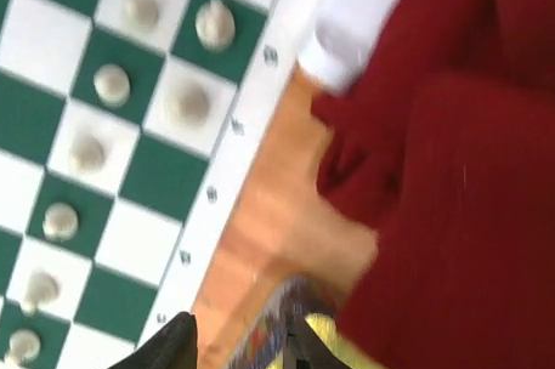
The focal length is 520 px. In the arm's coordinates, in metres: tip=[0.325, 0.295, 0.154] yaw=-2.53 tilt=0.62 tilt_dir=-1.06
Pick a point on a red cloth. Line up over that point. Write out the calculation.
Red cloth: pixel (553, 157)
Where the gripper would land: (232, 233)
Offset right in the picture ≈ 0.074 m
Offset up in the picture ≈ 0.048 m
Picture right, in the arm's axes = (cos(yaw), sin(yaw)) = (cos(-2.53), sin(-2.53)) = (-0.819, -0.574)
Picture up, in the arm's axes = (-sin(yaw), cos(yaw)) = (0.574, -0.819)
Move = offset right × picture right + offset up × picture up = 0.074 × (-0.819, -0.574) + 0.048 × (0.574, -0.819) = (-0.033, -0.082) m
Goal = tip + move = (0.325, 0.295) + (-0.033, -0.082) = (0.292, 0.213) m
Length of the move = √((-0.033)² + (-0.082)²) = 0.088 m
Lined up before the move (within 0.02 m)? 0.088 ≥ 0.02, so no
